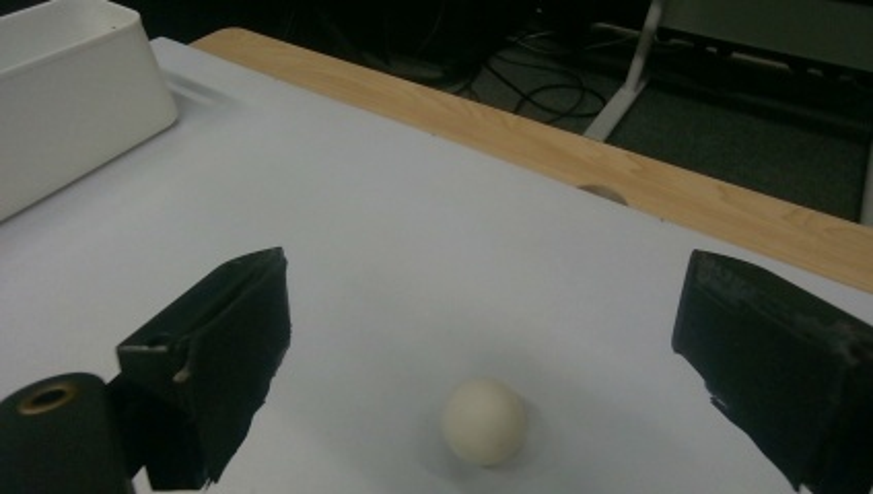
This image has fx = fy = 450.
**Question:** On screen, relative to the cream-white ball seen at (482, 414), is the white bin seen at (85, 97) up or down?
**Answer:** up

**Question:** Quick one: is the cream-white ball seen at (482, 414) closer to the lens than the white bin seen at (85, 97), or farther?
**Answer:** closer

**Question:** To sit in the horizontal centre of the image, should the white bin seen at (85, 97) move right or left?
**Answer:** right

